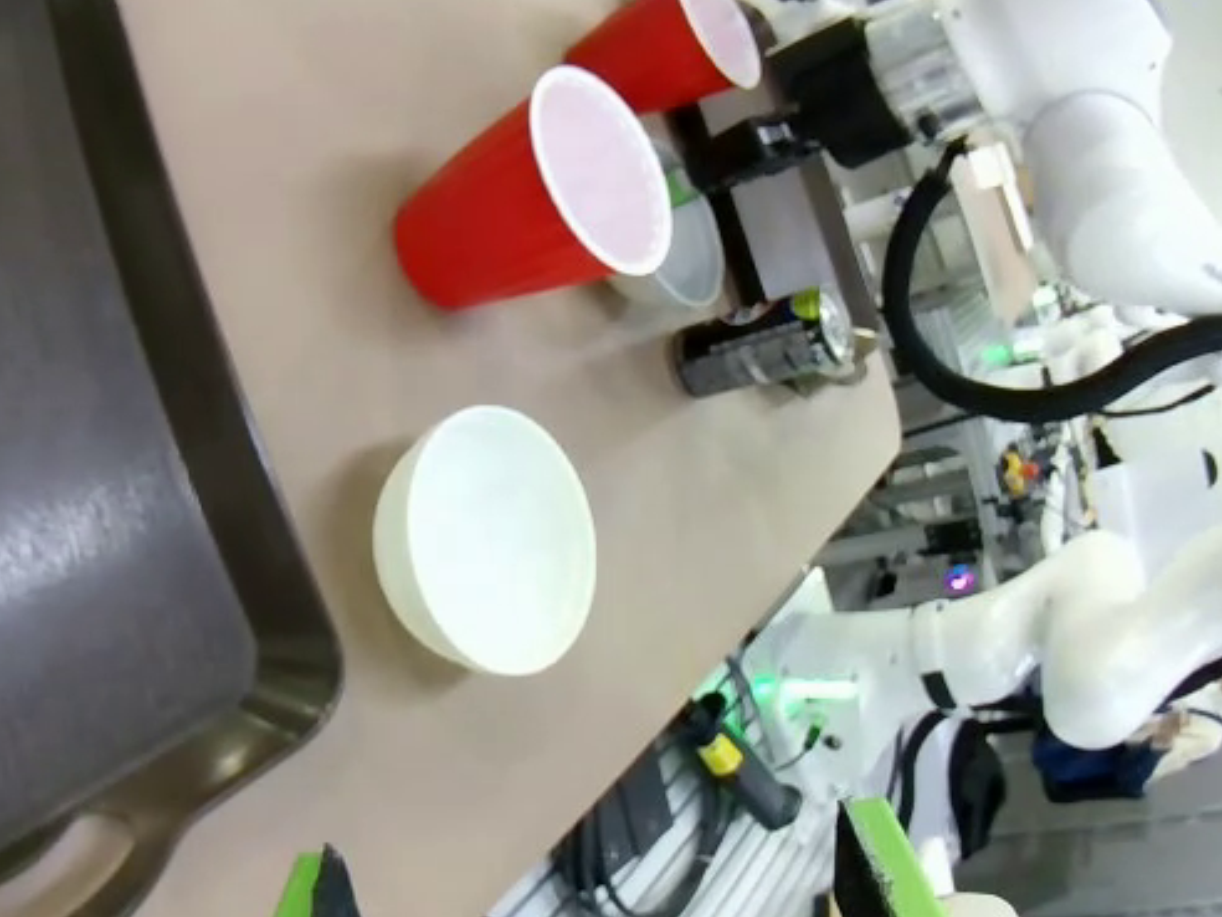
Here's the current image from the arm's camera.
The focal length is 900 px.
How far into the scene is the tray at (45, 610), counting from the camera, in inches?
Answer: Roughly 10.1 in.
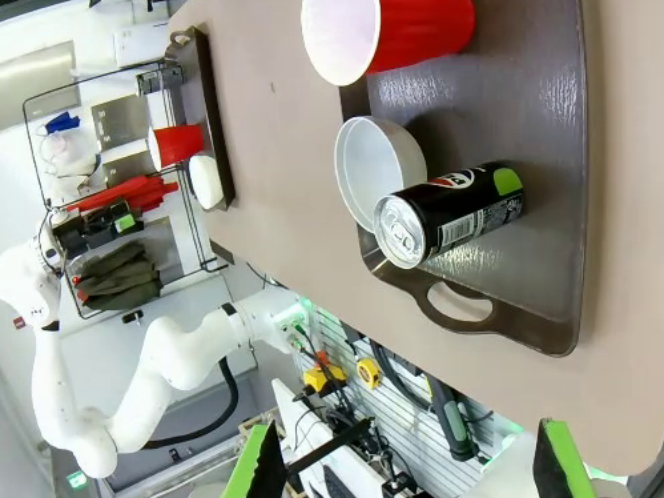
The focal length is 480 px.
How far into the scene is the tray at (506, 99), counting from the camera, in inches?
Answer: Roughly 13.7 in.
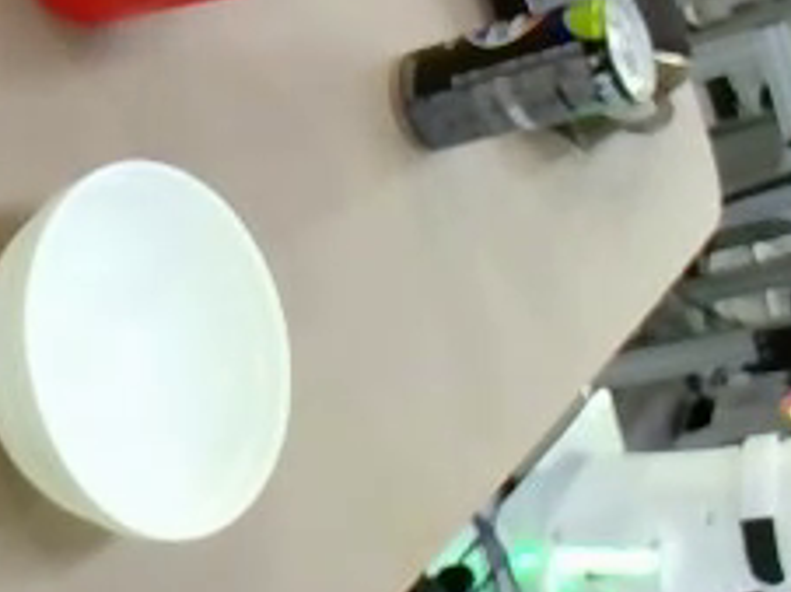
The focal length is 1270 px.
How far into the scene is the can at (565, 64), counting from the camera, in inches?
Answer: Roughly 21.1 in.
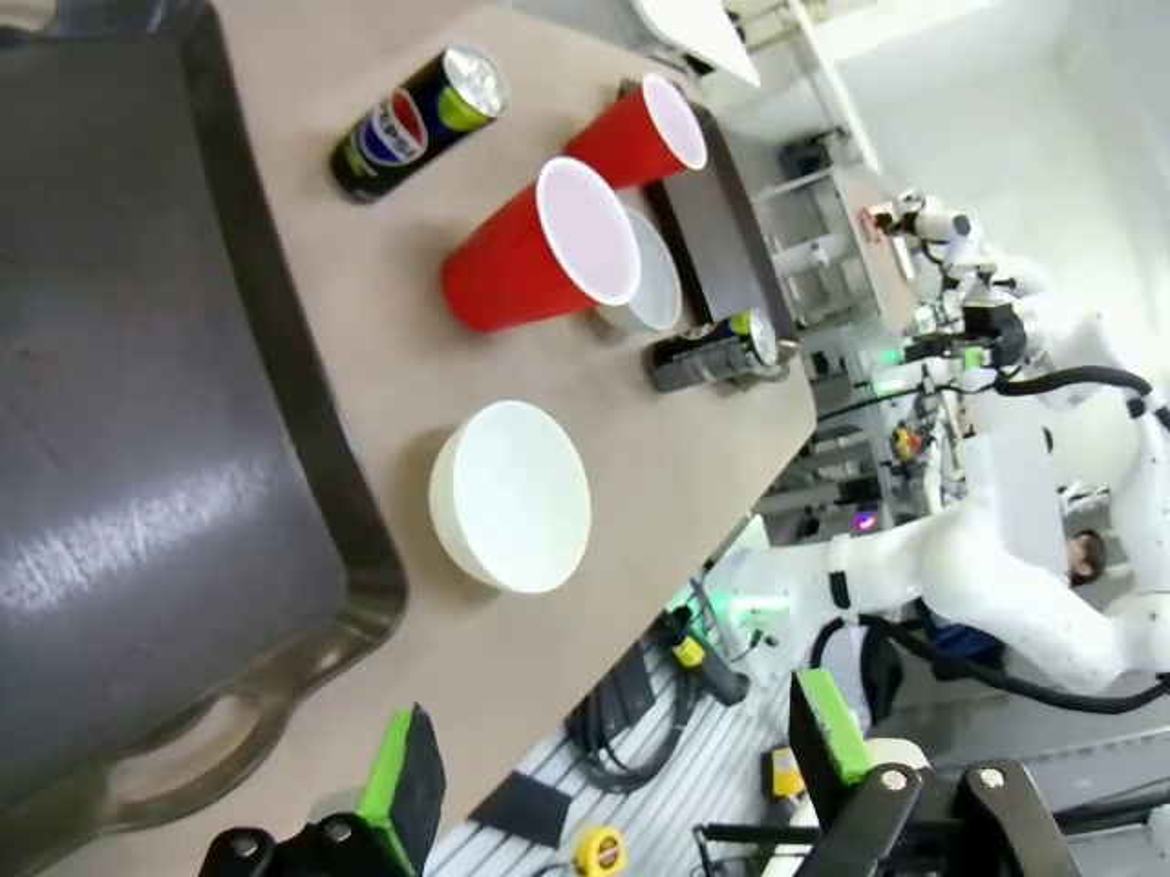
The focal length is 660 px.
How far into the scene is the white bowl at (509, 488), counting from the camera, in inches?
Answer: Roughly 14.7 in.
